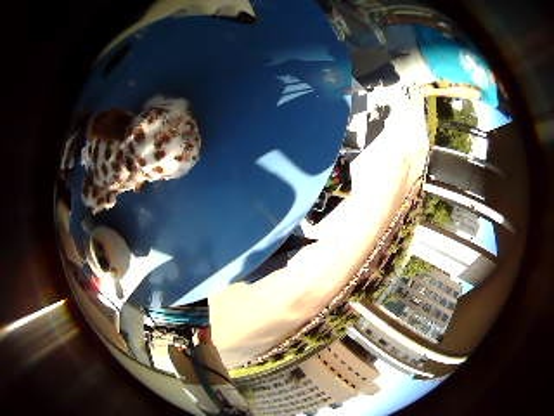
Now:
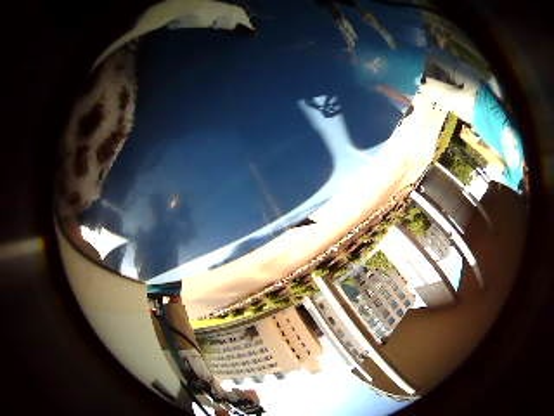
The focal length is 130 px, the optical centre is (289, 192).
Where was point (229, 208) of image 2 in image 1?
[233, 228]
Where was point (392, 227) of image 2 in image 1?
[417, 228]
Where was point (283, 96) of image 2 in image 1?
[243, 165]
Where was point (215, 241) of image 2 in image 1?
[228, 254]
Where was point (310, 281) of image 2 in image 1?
[349, 309]
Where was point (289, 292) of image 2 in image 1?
[330, 326]
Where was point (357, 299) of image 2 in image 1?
[404, 312]
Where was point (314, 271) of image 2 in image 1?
[350, 298]
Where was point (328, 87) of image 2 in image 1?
[266, 150]
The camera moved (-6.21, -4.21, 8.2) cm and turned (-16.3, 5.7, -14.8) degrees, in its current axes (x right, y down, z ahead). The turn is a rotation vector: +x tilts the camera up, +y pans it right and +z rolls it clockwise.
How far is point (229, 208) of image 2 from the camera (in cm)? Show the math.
Same point in image 1: (233, 228)
Lens distortion: small
With the camera's turn undone = (233, 228) rotated by (16.3, -5.7, 14.8) degrees = (216, 174)
Parallax in y = 174 − 208 = -34 px
Pixels from centre = 174 − 192 = -18 px
Depth = (focal length × move down − pixels from centre × move ahead) / parallax = (130 × (-4.21) − (-18) × 8.2) / (-34) = (-547.3 − (-147.6)) / (-34) = -399.7 / (-34) = 11.8 cm
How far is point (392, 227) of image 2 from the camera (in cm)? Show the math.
Same point in image 1: (417, 228)
Lens distortion: too large to triangulate
Depth ≈ 471.8 cm
